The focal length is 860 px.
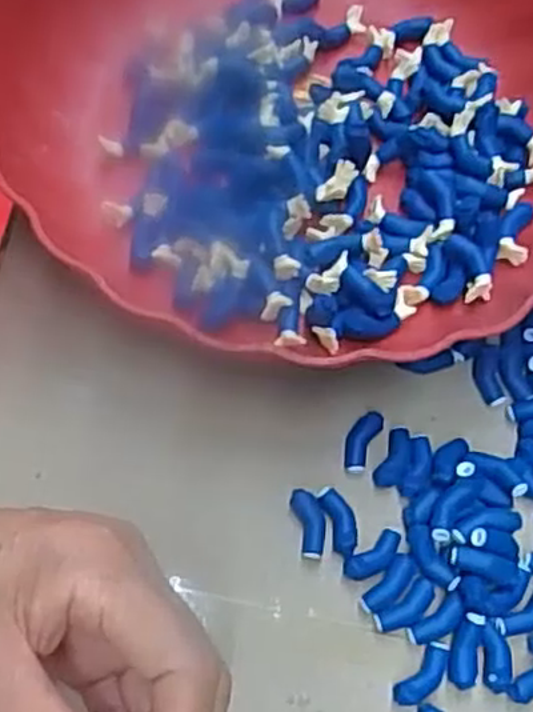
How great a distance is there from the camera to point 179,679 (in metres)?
0.213

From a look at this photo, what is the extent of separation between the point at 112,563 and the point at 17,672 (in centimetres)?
3.8

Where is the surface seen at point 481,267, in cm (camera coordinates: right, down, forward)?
(8.2, -3.3, 33.7)

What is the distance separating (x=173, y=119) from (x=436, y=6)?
5.35 inches

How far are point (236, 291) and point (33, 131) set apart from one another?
111 mm

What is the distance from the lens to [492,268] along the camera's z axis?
0.349 meters

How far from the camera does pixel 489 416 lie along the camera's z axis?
332 mm

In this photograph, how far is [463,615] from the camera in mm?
288

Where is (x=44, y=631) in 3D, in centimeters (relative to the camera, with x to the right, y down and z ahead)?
(-6.0, 7.5, 22.4)

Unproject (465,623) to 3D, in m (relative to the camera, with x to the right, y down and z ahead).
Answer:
(0.067, 0.090, 0.286)

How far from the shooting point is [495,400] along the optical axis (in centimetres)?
33.2

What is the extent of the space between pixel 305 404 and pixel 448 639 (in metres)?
0.097

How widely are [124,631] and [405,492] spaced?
12.9 centimetres

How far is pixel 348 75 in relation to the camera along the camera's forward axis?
1.225ft

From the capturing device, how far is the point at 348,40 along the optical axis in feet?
1.305

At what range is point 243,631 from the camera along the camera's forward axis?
0.933ft

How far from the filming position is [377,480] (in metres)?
0.312

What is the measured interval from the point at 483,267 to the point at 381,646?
147mm
